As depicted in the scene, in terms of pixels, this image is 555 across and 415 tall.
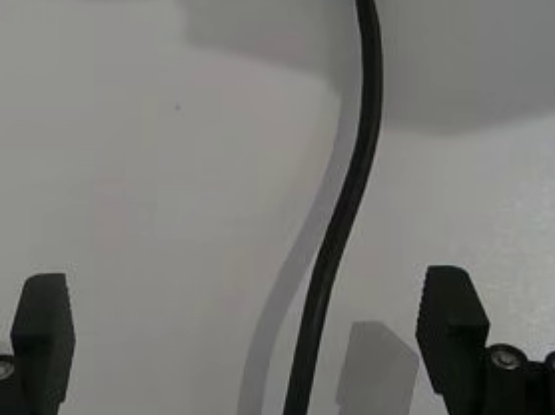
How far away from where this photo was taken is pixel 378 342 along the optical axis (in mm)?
197

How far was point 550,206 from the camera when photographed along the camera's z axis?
0.208 m

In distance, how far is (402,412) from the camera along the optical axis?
0.191 metres

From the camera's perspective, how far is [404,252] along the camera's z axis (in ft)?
0.672

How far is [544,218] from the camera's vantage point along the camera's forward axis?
207 millimetres

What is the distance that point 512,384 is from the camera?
14.9 centimetres

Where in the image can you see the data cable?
(358, 146)

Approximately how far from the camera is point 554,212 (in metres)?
0.208

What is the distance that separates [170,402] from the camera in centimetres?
19.4
